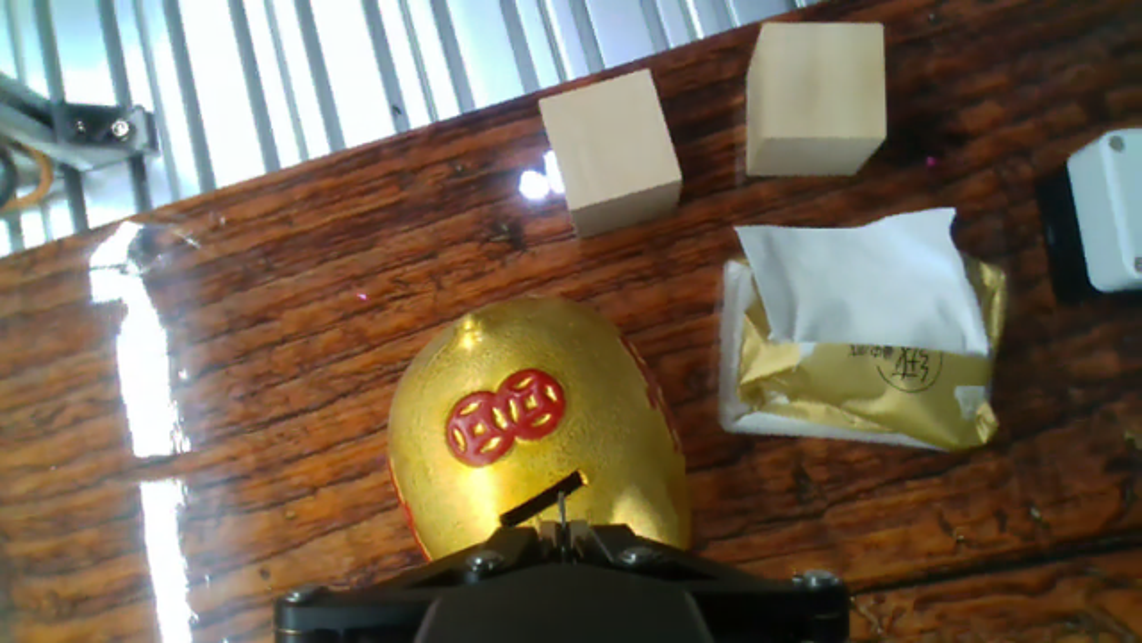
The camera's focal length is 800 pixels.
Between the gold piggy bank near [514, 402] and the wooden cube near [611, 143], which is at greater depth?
The wooden cube, by depth.
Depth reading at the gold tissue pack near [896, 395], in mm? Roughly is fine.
380 mm from the camera.
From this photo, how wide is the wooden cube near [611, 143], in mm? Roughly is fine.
56 mm, roughly.
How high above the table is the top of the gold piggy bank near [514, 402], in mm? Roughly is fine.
It reaches 123 mm.
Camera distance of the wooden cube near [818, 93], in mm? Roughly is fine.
That's 405 mm.
